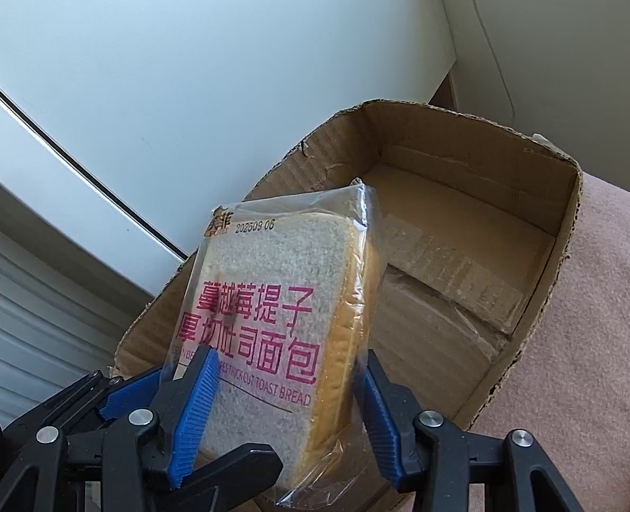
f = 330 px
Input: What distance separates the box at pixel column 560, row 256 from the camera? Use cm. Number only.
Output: 14.4
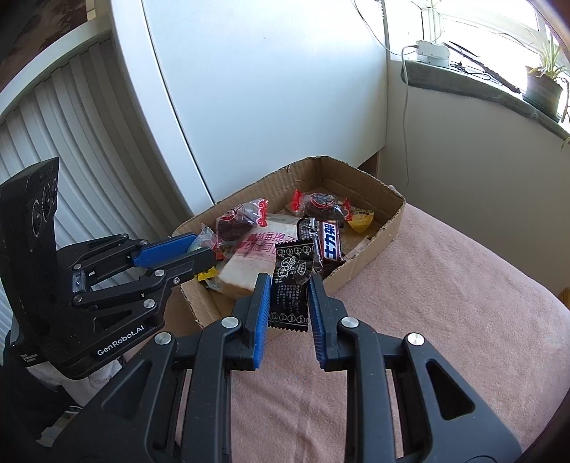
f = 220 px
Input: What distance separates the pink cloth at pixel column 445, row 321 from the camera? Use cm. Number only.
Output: 17.7
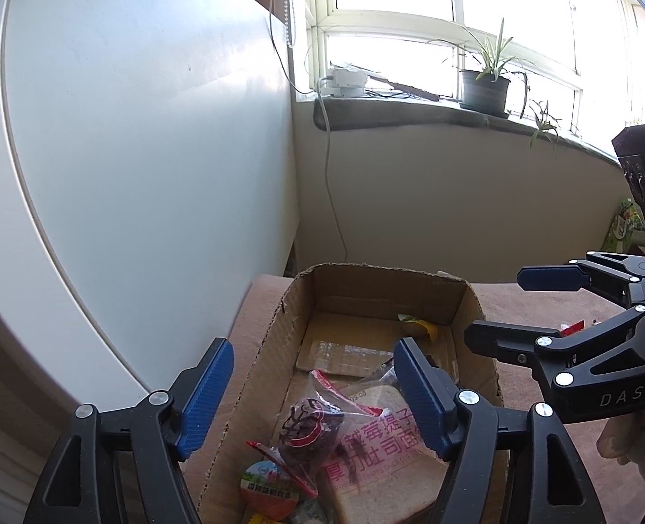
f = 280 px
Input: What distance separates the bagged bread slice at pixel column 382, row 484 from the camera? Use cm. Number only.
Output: 12.5
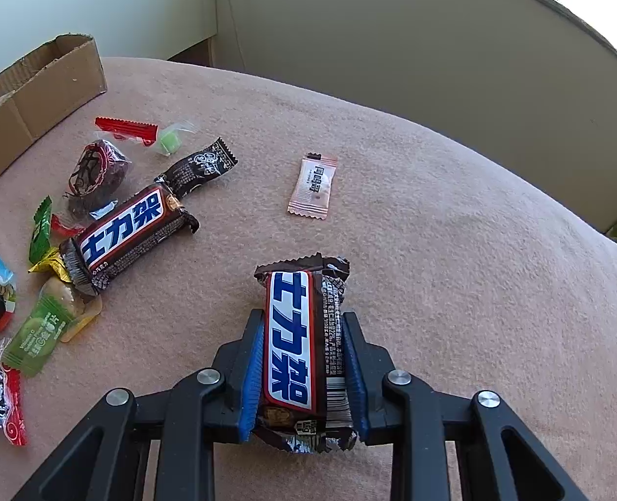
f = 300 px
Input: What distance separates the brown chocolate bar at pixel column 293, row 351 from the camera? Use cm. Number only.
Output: 10.0
